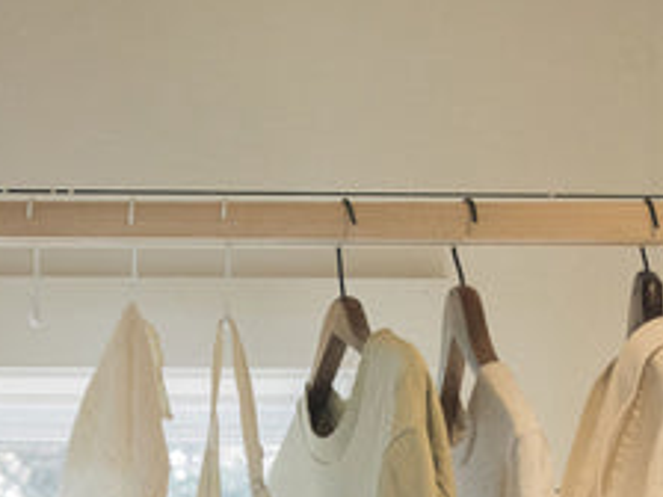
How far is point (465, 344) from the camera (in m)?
1.511
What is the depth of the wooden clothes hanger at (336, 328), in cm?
162.3
